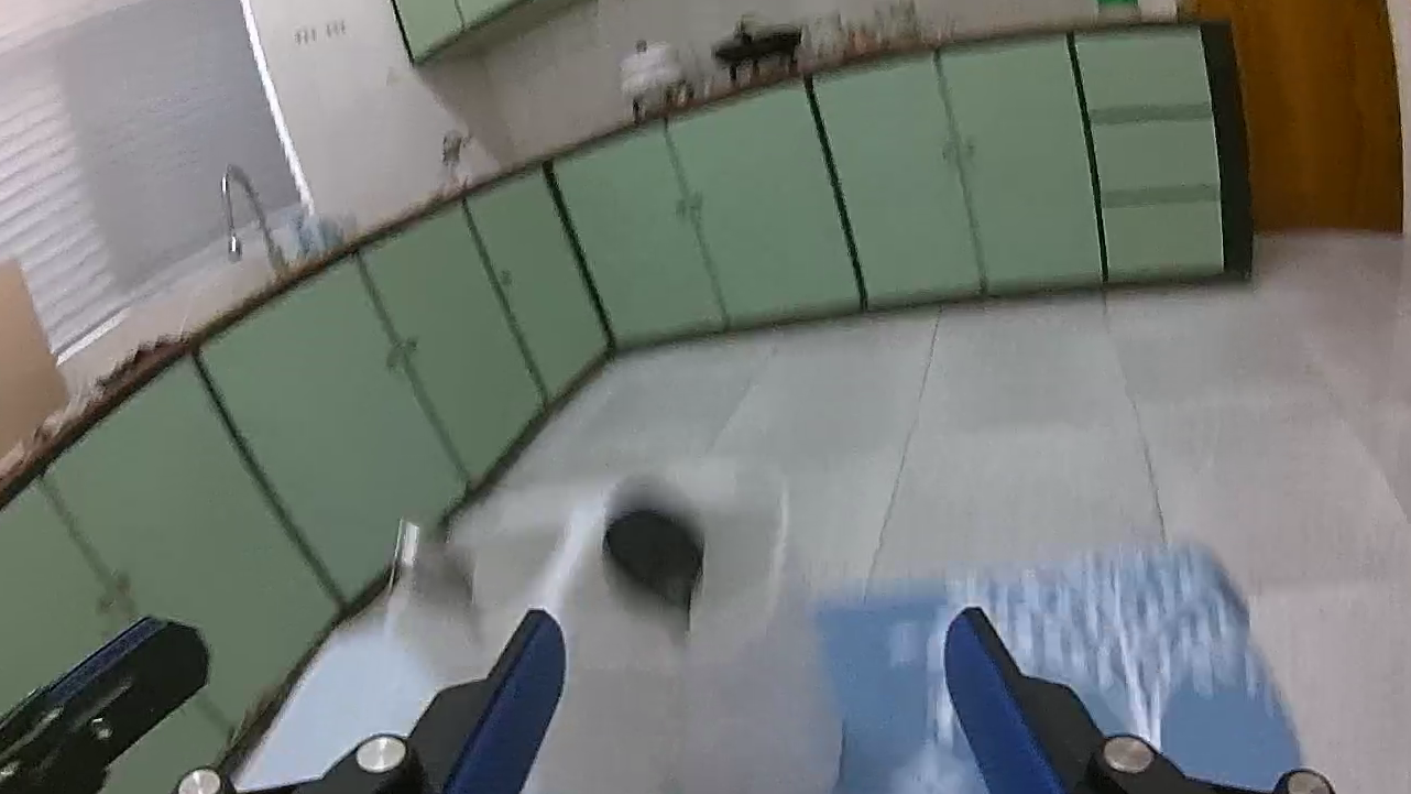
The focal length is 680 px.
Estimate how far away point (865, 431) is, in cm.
149.1
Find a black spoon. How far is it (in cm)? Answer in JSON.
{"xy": [652, 547], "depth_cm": 23.0}
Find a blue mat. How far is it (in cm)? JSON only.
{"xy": [1167, 696], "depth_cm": 22.7}
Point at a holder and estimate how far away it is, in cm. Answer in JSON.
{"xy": [688, 711], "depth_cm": 19.6}
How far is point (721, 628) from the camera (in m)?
0.177
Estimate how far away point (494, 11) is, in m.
1.872
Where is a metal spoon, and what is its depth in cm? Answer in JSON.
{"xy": [419, 554], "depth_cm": 24.4}
